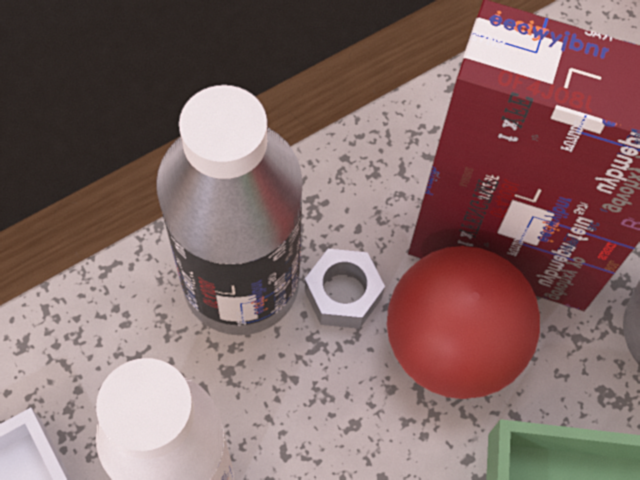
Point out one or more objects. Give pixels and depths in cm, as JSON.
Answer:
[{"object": "ball", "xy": [463, 322], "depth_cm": 42.6}, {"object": "nut", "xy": [349, 267], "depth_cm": 49.3}]

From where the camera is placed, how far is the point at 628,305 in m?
0.489

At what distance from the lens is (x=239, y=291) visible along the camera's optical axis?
0.435m

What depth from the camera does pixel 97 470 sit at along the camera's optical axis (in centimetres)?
46.2

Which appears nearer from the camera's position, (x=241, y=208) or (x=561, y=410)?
(x=241, y=208)

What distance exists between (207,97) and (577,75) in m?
0.128

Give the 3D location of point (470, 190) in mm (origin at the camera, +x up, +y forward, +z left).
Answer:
(20, 428, -62)

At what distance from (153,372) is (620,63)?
0.626ft

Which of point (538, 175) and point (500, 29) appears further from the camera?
point (538, 175)

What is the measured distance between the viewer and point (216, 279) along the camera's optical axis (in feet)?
1.389

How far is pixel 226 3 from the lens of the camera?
104.0 centimetres

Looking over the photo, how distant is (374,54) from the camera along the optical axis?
4.135 feet

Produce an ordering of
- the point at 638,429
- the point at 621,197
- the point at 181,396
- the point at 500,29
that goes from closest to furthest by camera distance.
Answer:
1. the point at 181,396
2. the point at 500,29
3. the point at 621,197
4. the point at 638,429

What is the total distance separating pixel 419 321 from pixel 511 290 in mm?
40

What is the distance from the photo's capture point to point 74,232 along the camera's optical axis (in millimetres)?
1158

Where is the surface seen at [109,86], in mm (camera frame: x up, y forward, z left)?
(153, 1043, 210)

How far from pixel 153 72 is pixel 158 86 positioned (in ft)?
0.095

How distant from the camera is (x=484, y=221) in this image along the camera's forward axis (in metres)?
0.448
